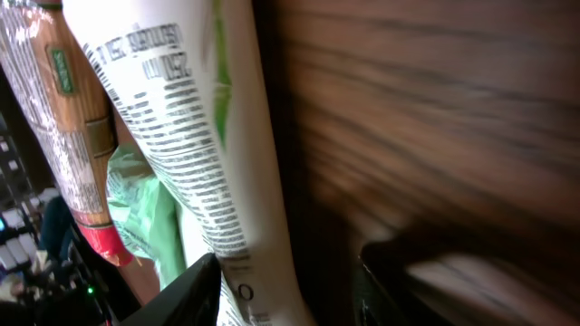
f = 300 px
Point <76, 90> sits deeper in the scene than point <197, 213>, by 0.10 metres.
The range from the camera to point <382, 196> is 0.09 metres.
Of point <542, 260> and point <33, 298>, the one in front from the camera's view is point <542, 260>.
The camera's distance to point <298, 309> comes out to 0.11 metres.
The scene depth at point <140, 73> is 0.08 metres.
The direct distance between point <382, 196> and point <76, 90> works out to 0.21 metres.
